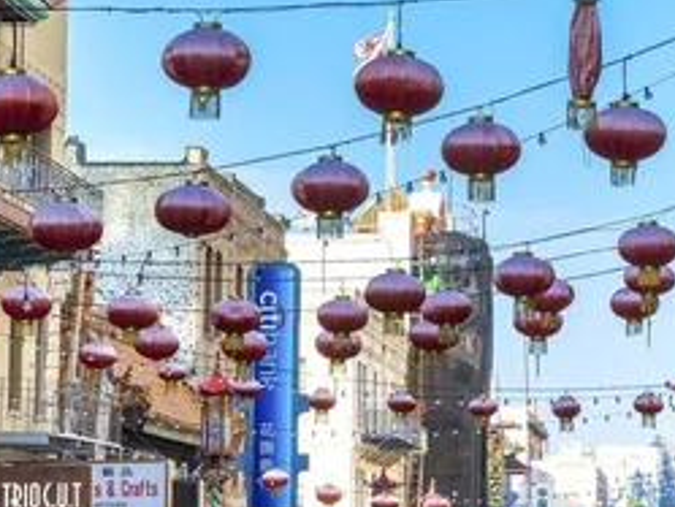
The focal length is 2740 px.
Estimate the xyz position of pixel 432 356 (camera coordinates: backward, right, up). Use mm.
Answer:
(-28531, 988, -1073)

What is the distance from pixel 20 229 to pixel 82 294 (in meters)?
8.31

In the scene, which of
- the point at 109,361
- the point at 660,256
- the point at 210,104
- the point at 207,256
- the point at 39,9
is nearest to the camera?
the point at 210,104

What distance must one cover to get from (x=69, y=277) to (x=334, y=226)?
94.1 feet

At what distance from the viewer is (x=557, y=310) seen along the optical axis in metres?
26.2

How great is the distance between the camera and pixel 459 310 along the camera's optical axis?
26149 millimetres

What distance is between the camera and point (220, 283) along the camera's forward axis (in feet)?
207

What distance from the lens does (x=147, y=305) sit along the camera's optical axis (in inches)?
1106

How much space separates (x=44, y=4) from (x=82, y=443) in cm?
793

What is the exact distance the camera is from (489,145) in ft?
66.0

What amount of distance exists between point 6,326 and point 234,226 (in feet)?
59.9

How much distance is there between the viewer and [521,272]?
23889 mm

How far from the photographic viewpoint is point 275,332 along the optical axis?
205ft

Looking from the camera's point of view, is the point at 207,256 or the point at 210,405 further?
the point at 207,256

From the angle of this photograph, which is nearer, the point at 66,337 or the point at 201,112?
the point at 201,112

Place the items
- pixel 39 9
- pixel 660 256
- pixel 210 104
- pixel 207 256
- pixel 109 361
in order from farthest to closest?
pixel 207 256 > pixel 39 9 > pixel 109 361 > pixel 660 256 > pixel 210 104

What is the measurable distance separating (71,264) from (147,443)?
938 centimetres

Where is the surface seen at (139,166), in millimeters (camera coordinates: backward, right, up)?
(-67683, -4884, 2140)

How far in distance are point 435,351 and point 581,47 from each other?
236 inches

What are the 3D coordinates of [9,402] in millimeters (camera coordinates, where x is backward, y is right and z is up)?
(-45970, -5507, -2503)

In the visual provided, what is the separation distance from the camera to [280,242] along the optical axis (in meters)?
70.4

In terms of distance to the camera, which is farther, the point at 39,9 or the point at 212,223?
the point at 39,9

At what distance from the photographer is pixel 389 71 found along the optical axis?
18.7m
